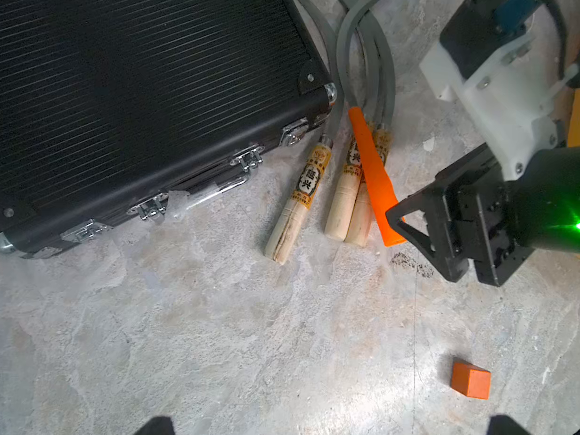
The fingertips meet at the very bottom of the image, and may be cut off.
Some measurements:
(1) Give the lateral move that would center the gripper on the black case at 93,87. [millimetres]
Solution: 183 millimeters to the left to line up with the black case at 93,87.
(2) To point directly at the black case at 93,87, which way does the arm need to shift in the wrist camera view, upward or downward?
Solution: That's a move up.
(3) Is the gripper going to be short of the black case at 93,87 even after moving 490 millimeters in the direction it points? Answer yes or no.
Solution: no
